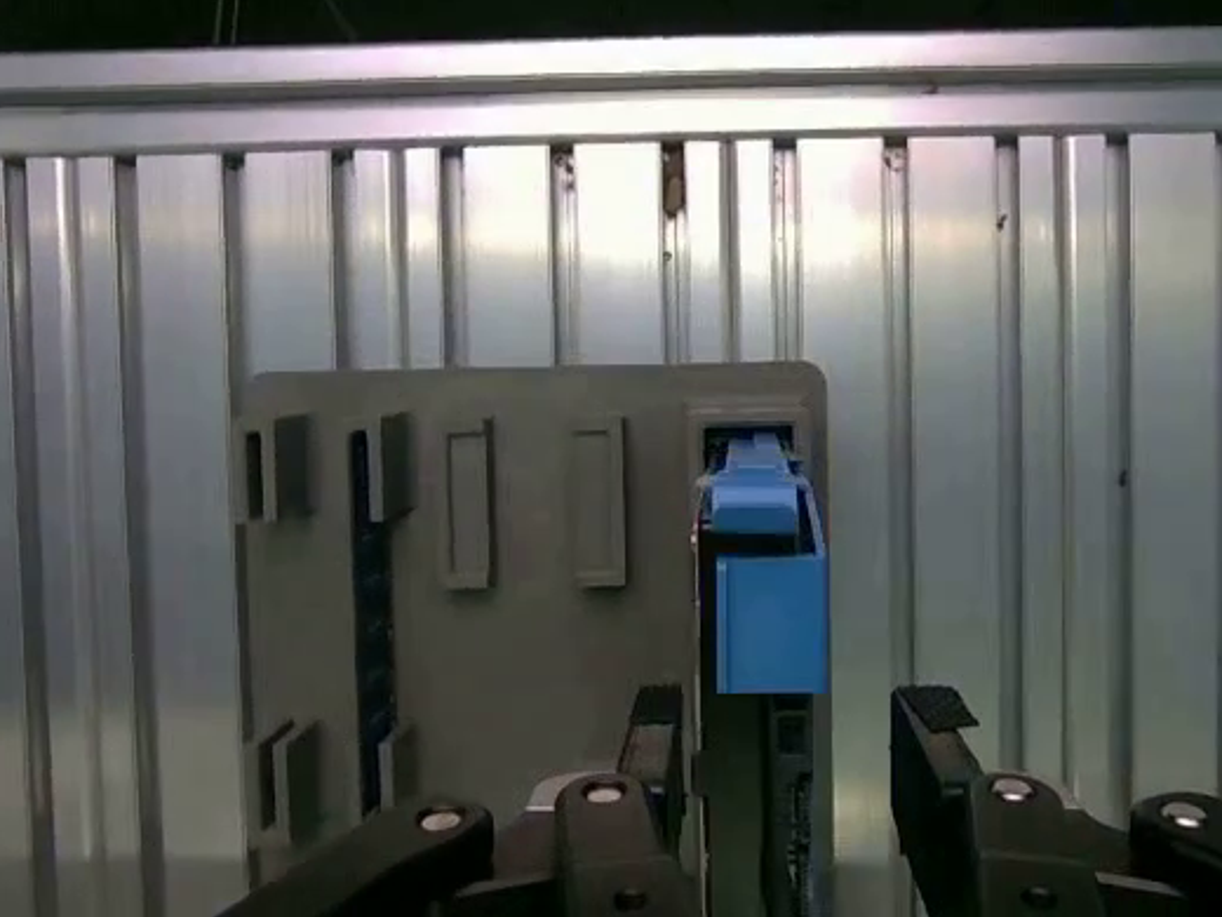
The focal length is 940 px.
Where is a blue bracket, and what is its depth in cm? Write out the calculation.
Pixel: (771, 596)
Edges: (717, 567), (825, 561)
Size in pixels = sqrt((825 - 717)**2 + (567 - 561)**2) = 108 px
Physical size ~ 2.1 cm
Depth = focal length * physical size / size in pixels = 940 * 2.1 / 108 = 18.3 cm
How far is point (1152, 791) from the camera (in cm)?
34.1
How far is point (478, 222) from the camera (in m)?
0.337
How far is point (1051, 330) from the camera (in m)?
0.338
